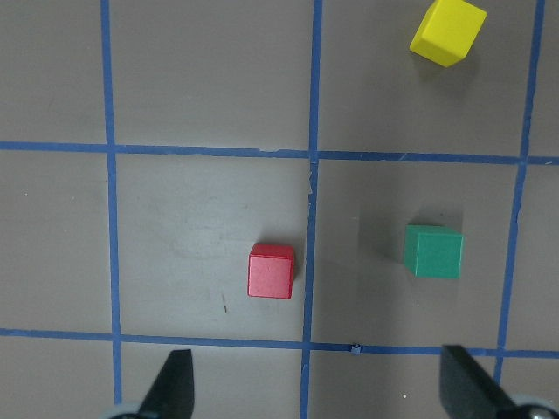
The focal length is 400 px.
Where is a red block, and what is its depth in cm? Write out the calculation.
Location: (271, 261)
Endpoints: (269, 296), (272, 244)
Span in pixels = sqrt((272 - 269)**2 + (296 - 244)**2) = 52 px
Actual span ~ 6.2 cm
Distance = focal length * actual span / span in pixels = 400 * 6.2 / 52 = 47.7 cm
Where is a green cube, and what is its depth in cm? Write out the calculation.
Location: (433, 246)
Endpoints: (404, 250), (461, 252)
Span in pixels = sqrt((461 - 404)**2 + (252 - 250)**2) = 57 px
Actual span ~ 6.1 cm
Distance = focal length * actual span / span in pixels = 400 * 6.1 / 57 = 42.8 cm
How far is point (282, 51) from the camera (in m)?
0.455
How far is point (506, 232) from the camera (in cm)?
47.7
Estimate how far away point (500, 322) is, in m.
0.494
